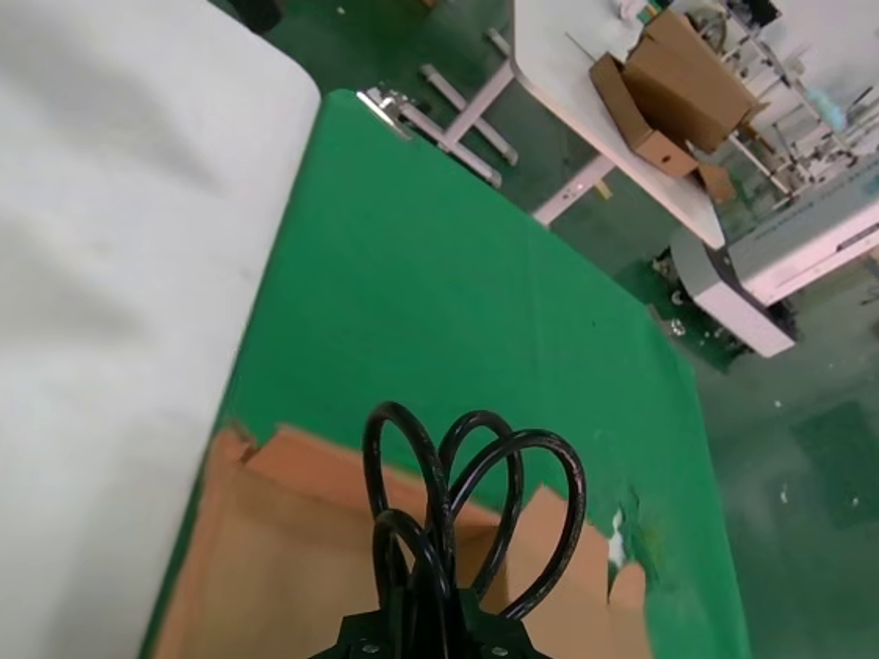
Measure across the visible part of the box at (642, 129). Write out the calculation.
Actual span ≈ 29.7 cm
Endpoints: (593, 66), (680, 176)
Span in the image = √((680 − 593)² + (176 − 66)²) = 140 px
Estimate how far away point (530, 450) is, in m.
0.568
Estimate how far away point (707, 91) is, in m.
1.110
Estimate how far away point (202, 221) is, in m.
0.461
